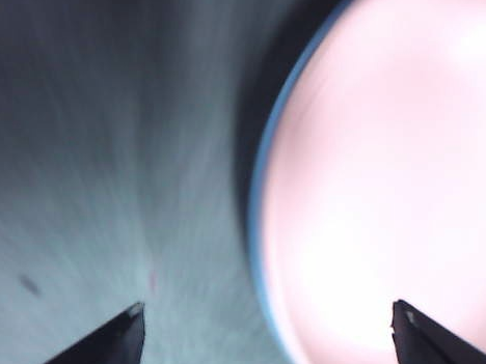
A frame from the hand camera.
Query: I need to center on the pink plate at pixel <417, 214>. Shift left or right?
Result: Right.
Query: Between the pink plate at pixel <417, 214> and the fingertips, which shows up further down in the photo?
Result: The fingertips.
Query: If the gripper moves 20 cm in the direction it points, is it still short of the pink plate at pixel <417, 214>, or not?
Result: Nope.
